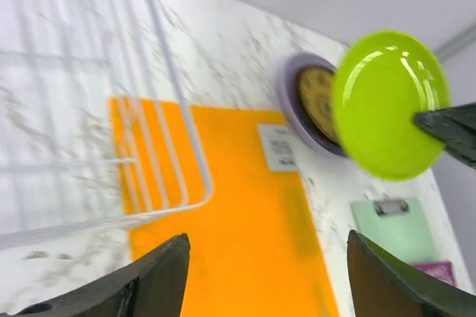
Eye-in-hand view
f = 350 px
does the rack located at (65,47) fall within 80 cm of gripper tips
Yes or no?
yes
if the hand moves 60 cm straight ahead, does it still fall short of the large pale lavender round plate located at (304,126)
Yes or no?
no
Tell me the sideways distance I'd have to cover to line up with the large pale lavender round plate. [centimeters]
right by 5.2 cm
